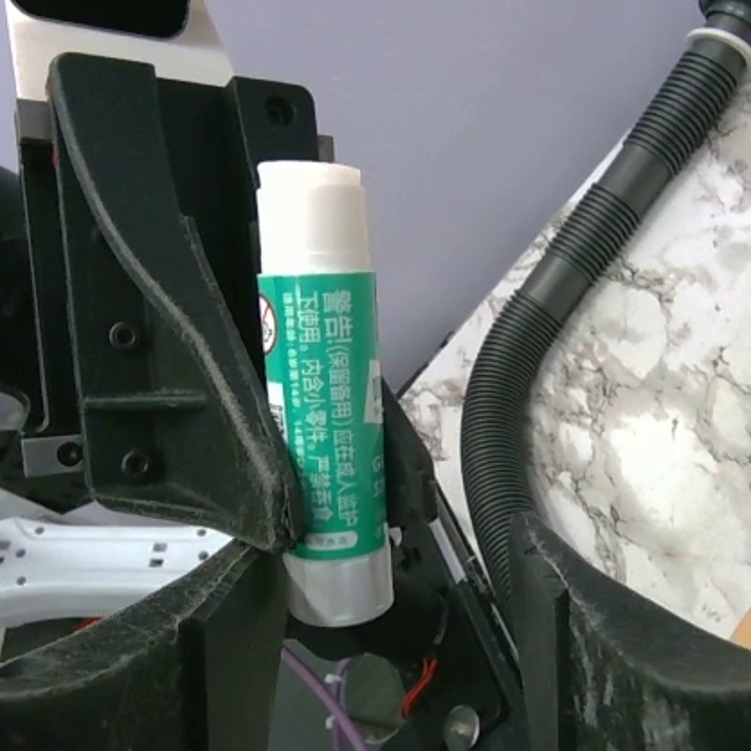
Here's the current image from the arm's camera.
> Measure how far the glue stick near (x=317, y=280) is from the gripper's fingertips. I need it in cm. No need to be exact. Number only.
6
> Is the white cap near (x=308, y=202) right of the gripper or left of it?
left
